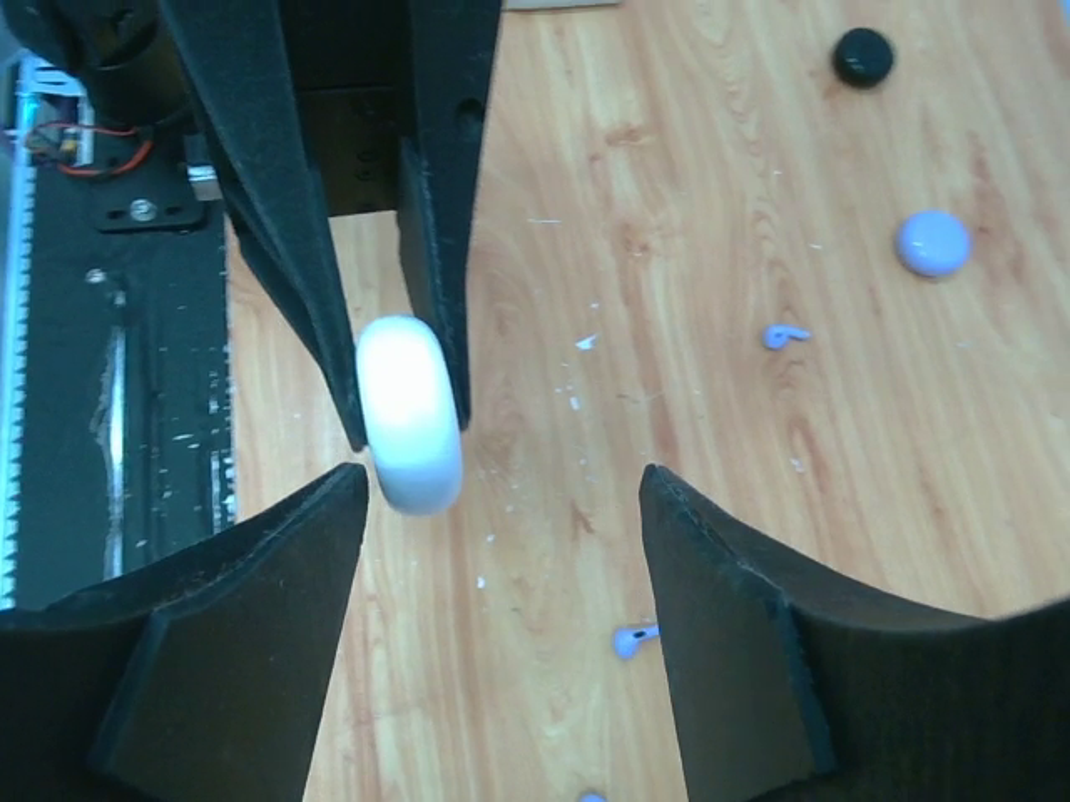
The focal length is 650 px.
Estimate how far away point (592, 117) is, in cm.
48.2
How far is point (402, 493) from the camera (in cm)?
14.8
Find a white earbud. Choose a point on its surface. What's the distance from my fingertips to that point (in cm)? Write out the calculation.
Where the fingertips would meet: at (501, 482), depth ~ 14.9 cm
White earbud: at (403, 376), depth ~ 14.4 cm
Ahead = object depth - fingertip depth = 14.4 - 14.9 = -0.5 cm
Right of the fingertips ~ -2.2 cm
Down from the fingertips ~ -2.4 cm
Total distance = sqrt(ahead**2 + right**2 + down**2) = sqrt((-0.5)**2 + (-2.2)**2 + (-2.4)**2) = 3.3 cm
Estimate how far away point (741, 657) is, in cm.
8.0
